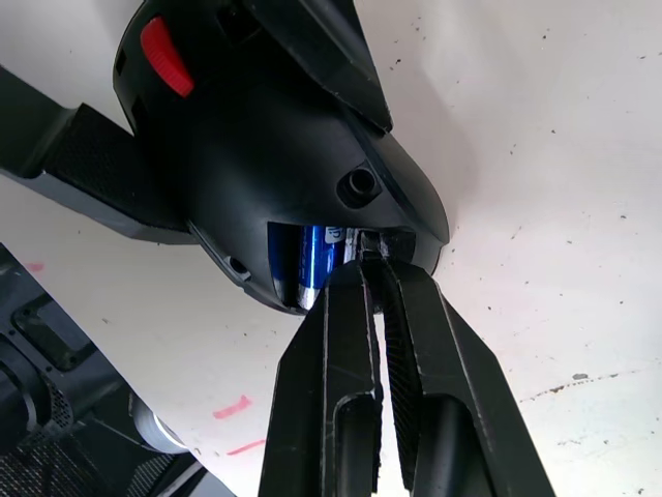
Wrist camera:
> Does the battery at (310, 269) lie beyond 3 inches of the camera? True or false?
True.
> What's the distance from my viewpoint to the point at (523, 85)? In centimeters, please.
Approximately 9.9 centimeters.
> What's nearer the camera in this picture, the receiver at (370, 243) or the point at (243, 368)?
The receiver at (370, 243).
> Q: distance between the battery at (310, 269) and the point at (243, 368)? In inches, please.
Approximately 2.8 inches.
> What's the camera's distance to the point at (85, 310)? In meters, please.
Approximately 0.169 meters.
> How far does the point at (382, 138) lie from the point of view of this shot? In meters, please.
Approximately 0.095 meters.
